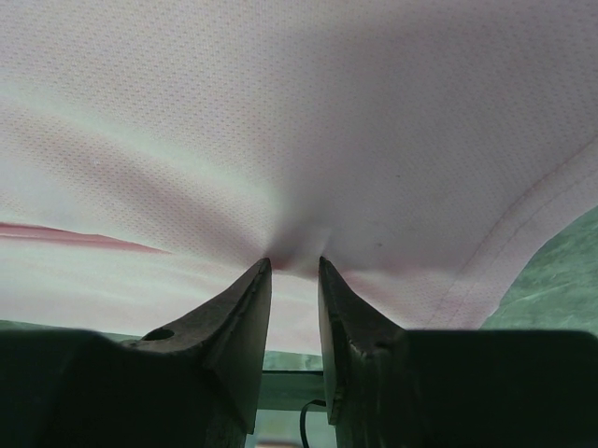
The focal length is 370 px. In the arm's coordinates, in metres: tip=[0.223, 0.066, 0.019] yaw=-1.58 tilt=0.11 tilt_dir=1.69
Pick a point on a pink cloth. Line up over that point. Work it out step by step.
Pink cloth: at (327, 112)
Where the gripper would land: (294, 259)
Offset right in the picture: about 0.011 m
Offset up in the picture: about 0.070 m
Picture right, in the arm's axes = (cos(yaw), sin(yaw)) = (cos(-1.58), sin(-1.58)) = (-0.009, -1.000)
Picture up, in the arm's axes = (-sin(yaw), cos(yaw)) = (1.000, -0.009)
Move = offset right * picture right + offset up * picture up = 0.011 * (-0.009, -1.000) + 0.070 * (1.000, -0.009) = (0.070, -0.012) m
New position = tip + move = (0.223, 0.066) + (0.070, -0.012) = (0.293, 0.054) m
Length of the move = sqrt(0.070^2 + (-0.012)^2) = 0.071 m
Lined up before moving (within 0.02 m)? 0.071 >= 0.02, so no
